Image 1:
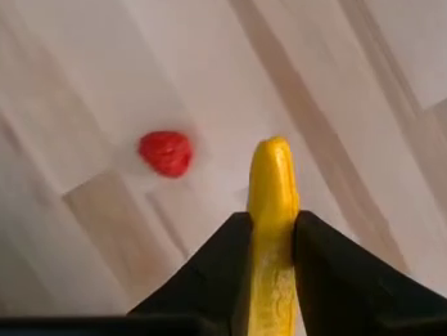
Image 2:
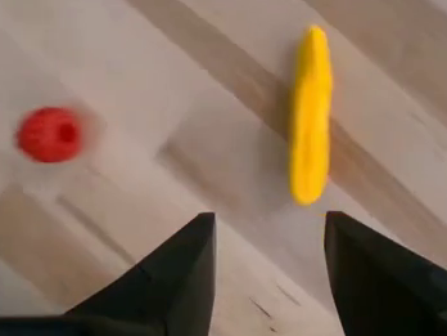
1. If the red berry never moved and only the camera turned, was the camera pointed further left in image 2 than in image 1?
no
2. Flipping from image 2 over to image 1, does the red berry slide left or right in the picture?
right
